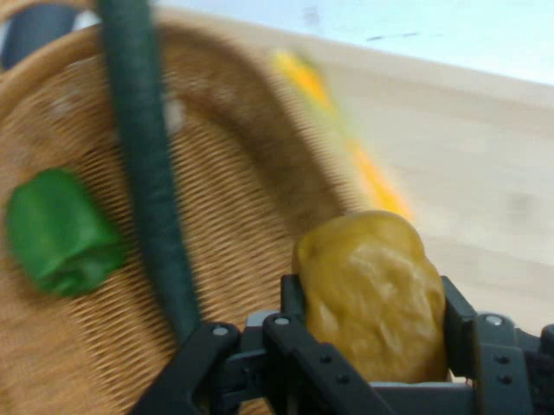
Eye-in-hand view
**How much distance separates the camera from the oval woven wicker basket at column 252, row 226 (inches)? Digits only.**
15.9

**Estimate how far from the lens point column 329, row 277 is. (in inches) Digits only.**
6.2

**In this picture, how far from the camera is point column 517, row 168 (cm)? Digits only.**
40.6

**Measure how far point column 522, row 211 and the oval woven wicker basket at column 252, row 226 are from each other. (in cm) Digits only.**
20.4

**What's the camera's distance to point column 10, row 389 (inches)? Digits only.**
13.7

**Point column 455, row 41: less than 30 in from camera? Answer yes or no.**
Yes.

